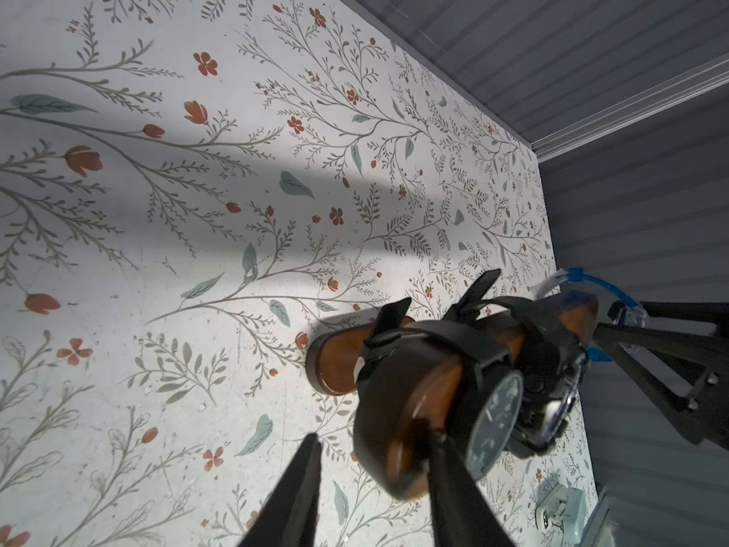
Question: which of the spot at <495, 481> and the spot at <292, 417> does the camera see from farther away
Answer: Comparing the spot at <495, 481> with the spot at <292, 417>, the object at greater depth is the spot at <495, 481>.

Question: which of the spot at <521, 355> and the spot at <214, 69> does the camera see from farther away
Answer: Comparing the spot at <521, 355> with the spot at <214, 69>, the object at greater depth is the spot at <214, 69>.

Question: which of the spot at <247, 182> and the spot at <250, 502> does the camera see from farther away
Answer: Comparing the spot at <247, 182> with the spot at <250, 502>, the object at greater depth is the spot at <247, 182>.

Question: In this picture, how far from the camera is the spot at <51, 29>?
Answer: The estimated depth of the spot at <51, 29> from the camera is 6.6 inches.

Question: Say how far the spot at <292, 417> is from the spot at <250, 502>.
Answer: The Euclidean distance from the spot at <292, 417> to the spot at <250, 502> measures 2.0 inches.

